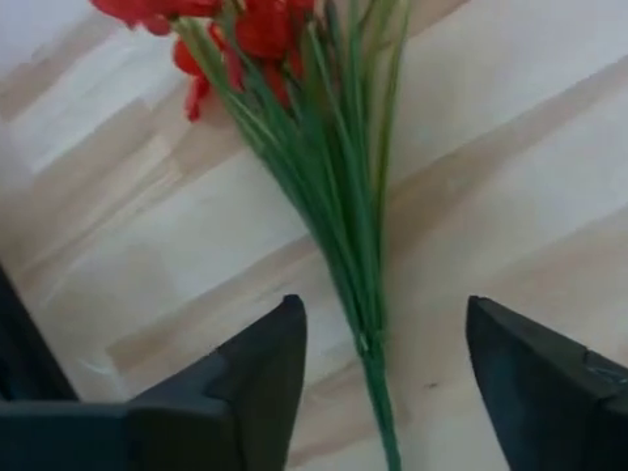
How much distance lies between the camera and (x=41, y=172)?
20.8 centimetres

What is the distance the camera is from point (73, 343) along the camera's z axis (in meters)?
0.218

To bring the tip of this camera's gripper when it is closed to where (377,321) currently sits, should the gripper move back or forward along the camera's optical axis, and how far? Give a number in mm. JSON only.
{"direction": "forward", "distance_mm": 57}

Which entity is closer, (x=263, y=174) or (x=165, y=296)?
(x=263, y=174)

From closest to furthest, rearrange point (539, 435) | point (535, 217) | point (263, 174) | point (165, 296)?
point (539, 435), point (535, 217), point (263, 174), point (165, 296)

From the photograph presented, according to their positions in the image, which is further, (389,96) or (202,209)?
(202,209)

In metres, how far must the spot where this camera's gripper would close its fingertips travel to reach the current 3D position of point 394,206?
0.064

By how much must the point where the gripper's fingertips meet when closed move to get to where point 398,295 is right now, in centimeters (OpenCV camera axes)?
(1.5, 0.4, 5.9)

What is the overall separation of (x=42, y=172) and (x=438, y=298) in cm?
18.9

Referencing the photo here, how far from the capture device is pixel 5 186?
0.215m

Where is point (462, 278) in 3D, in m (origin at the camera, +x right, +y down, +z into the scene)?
(0.057, 0.016, 0.159)

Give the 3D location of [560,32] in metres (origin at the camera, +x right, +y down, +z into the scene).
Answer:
(0.084, -0.070, 0.137)

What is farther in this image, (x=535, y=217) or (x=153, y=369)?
(x=153, y=369)

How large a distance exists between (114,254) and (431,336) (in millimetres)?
147

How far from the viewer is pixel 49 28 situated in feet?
0.640

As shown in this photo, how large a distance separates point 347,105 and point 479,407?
0.129 m

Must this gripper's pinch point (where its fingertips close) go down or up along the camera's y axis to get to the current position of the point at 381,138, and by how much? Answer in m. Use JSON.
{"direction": "up", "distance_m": 0.057}

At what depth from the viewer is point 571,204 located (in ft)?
0.472

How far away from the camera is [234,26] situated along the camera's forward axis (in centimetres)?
14.7

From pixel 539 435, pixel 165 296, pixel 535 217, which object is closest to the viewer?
pixel 539 435

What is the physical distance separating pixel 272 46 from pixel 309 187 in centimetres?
5.0

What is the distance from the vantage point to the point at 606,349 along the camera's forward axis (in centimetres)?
14.7

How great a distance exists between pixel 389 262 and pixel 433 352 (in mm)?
41

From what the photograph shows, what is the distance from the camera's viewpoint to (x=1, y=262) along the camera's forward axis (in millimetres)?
223

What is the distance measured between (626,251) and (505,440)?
3.94 inches

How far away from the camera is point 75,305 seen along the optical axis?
8.45 inches

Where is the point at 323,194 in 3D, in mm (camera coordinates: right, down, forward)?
(4, -15, 158)
